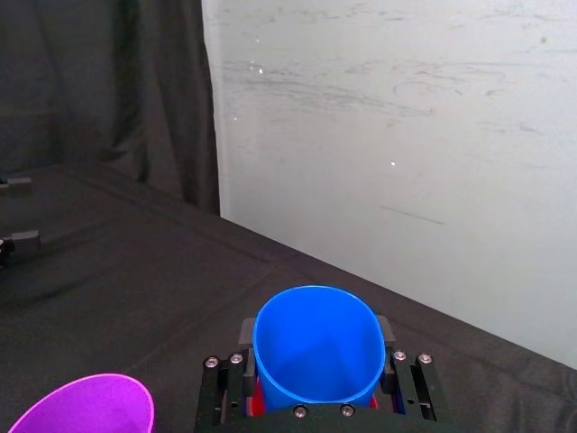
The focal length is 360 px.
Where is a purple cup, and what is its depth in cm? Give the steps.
Pixel: (101, 403)
Opposite edges: (37, 403), (152, 403)
Size in pixels = 152 - 37 = 115 px
Physical size: about 5.5 cm
Depth = focal length * physical size / size in pixels = 360 * 5.5 / 115 = 17.2 cm
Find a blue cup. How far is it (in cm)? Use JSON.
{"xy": [317, 337], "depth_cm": 18.9}
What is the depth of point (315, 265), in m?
0.424
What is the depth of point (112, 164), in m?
0.792
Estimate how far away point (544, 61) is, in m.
0.463
